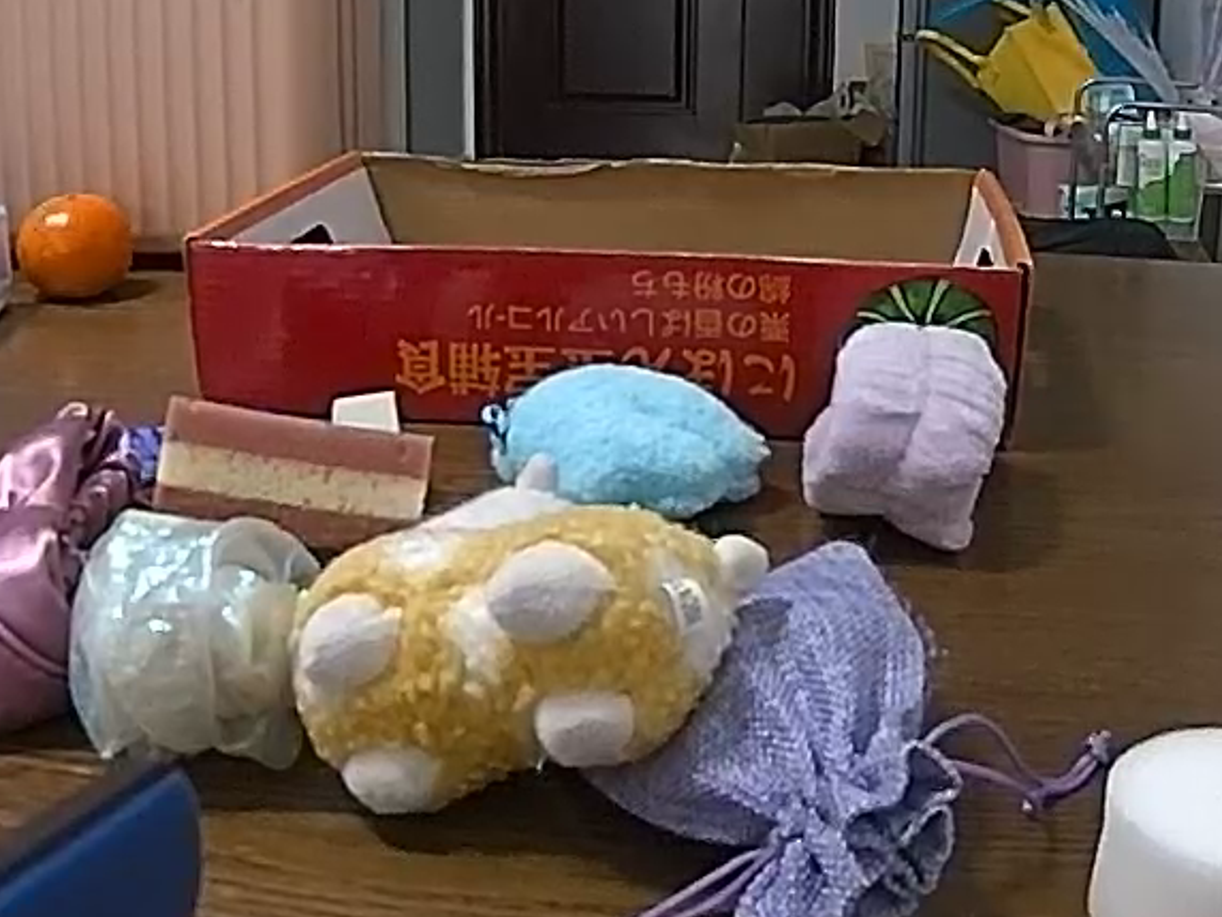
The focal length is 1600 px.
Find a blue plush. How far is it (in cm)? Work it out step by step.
Pixel: (639, 439)
Edge pixels: (485, 411), (763, 462)
Span in the image = sqrt((763 - 485)^2 + (462 - 411)^2) = 283 px
Actual span: about 9.3 cm
Depth = focal length * actual span / span in the image = 1600 * 9.3 / 283 = 52.6 cm
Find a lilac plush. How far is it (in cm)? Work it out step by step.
Pixel: (902, 447)
Edge pixels: (827, 402), (995, 450)
Span in the image = sqrt((995 - 827)^2 + (450 - 402)^2) = 175 px
Actual span: about 5.3 cm
Depth = focal length * actual span / span in the image = 1600 * 5.3 / 175 = 48.5 cm
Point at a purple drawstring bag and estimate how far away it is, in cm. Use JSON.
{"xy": [806, 766], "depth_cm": 31.1}
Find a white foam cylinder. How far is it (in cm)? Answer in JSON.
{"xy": [1163, 911], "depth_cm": 28.8}
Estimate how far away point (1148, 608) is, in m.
0.464
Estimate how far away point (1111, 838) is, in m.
0.303
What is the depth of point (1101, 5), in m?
2.791
